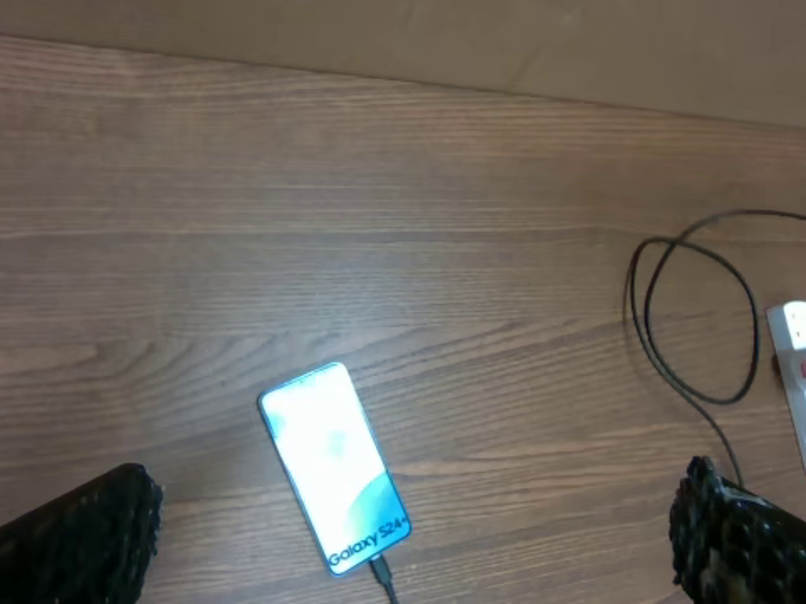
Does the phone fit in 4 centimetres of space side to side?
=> No
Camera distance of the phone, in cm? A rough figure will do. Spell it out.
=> Forty-five centimetres
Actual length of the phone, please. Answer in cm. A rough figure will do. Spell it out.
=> Sixteen centimetres
